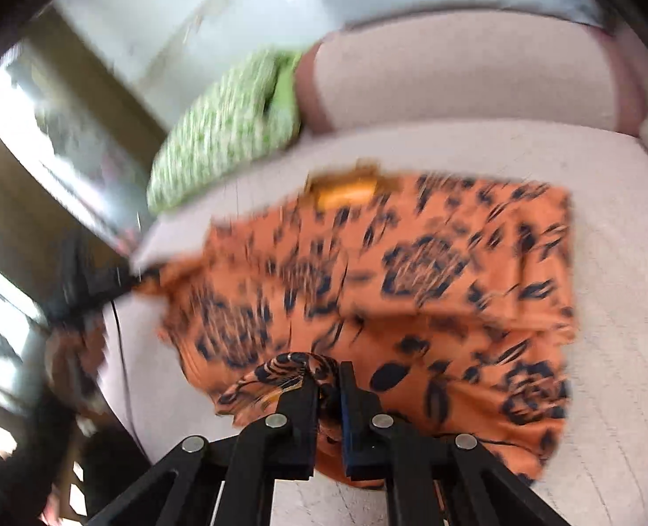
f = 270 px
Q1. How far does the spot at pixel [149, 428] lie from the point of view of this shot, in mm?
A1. around 272 millimetres

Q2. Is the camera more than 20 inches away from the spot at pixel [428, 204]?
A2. no

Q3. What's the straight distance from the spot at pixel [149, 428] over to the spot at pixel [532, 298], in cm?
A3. around 46.6 centimetres

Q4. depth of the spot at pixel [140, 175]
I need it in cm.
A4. around 101.4 centimetres

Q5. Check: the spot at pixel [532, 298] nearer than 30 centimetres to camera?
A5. yes

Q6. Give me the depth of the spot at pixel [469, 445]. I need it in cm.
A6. around 5.5 centimetres

